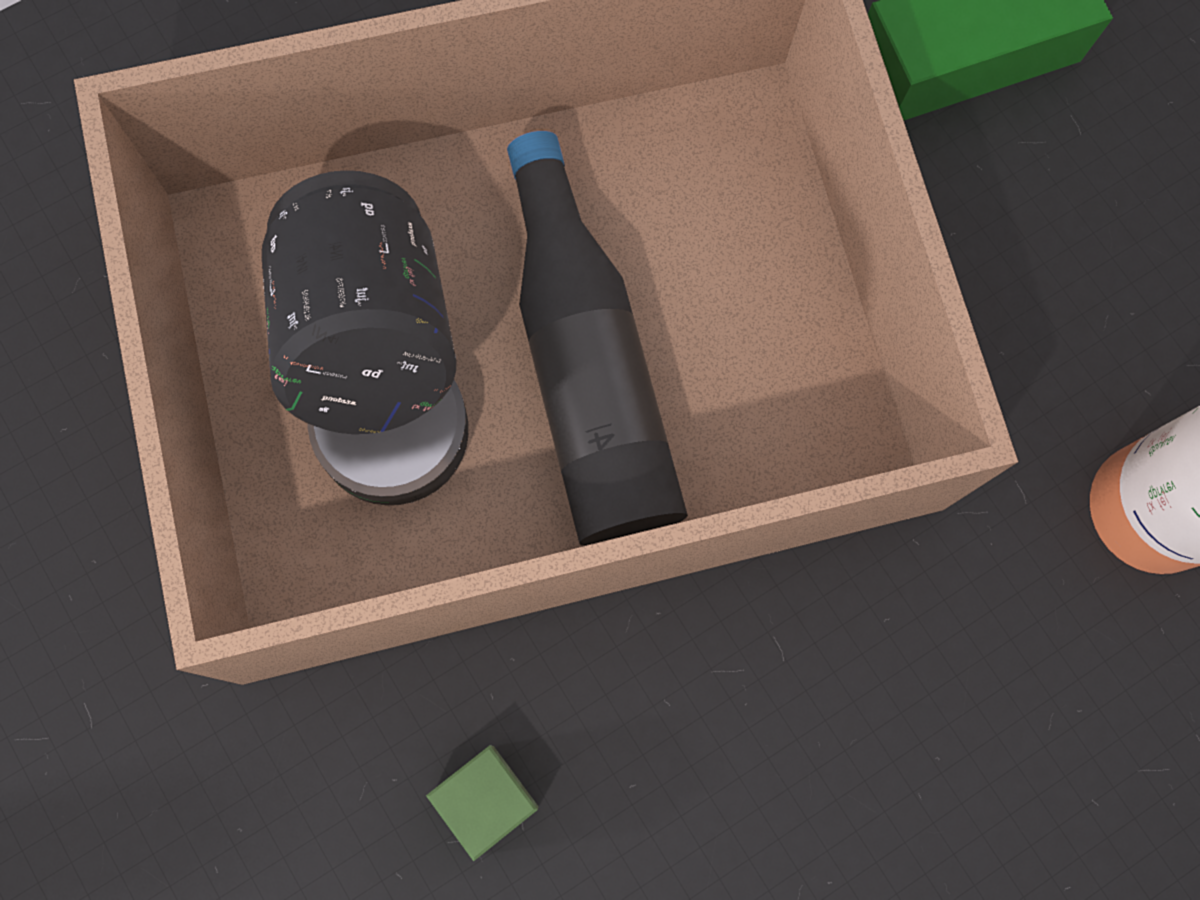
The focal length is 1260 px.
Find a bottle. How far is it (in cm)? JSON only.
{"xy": [589, 361], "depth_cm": 66.5}
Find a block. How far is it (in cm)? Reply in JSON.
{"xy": [482, 802], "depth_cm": 63.3}
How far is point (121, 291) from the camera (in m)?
0.606
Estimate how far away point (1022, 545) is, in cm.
71.3
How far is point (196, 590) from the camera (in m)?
0.592
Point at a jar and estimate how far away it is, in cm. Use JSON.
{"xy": [354, 305], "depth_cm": 58.6}
